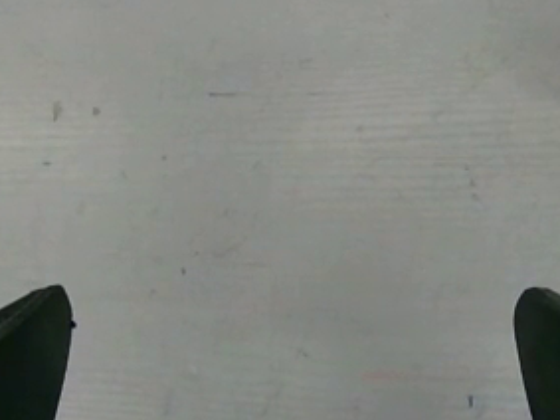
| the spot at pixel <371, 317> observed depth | 0.279 m |
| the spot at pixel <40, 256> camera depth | 0.293 m |
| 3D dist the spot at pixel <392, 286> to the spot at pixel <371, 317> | 0.014 m |
